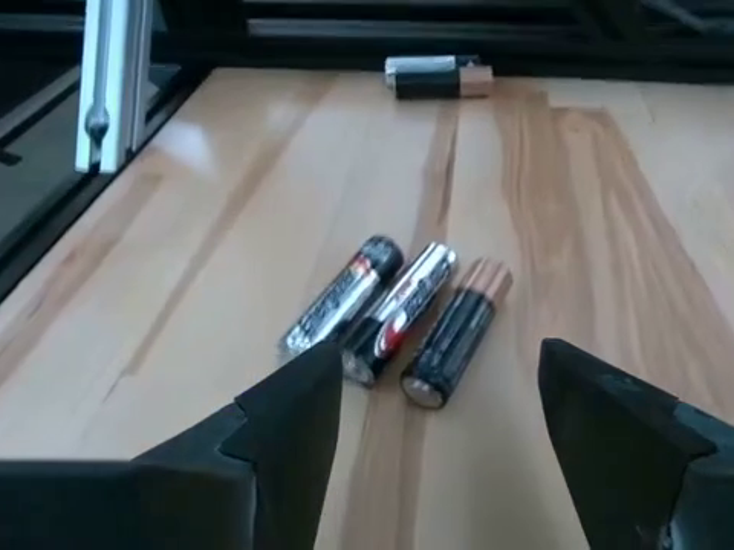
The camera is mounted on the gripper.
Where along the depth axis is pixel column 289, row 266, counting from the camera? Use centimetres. 17.1 cm
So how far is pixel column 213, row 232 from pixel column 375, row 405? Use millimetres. 96 mm
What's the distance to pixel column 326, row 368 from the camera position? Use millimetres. 89 mm
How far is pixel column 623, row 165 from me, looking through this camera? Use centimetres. 19.9 cm
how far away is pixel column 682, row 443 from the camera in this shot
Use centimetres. 6.1 cm
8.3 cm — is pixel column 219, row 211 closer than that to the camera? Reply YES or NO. NO
